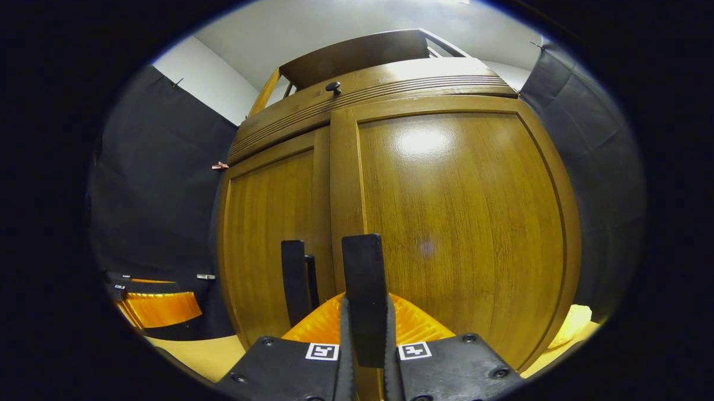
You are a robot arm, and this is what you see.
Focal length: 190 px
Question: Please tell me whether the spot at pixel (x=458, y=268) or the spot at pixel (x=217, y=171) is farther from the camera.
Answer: The spot at pixel (x=217, y=171)

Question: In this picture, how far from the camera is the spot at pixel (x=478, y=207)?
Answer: 139 mm

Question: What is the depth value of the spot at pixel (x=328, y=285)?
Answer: 178 mm

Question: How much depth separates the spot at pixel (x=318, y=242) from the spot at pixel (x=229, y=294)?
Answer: 44 mm

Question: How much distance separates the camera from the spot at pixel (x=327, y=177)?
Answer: 217 mm

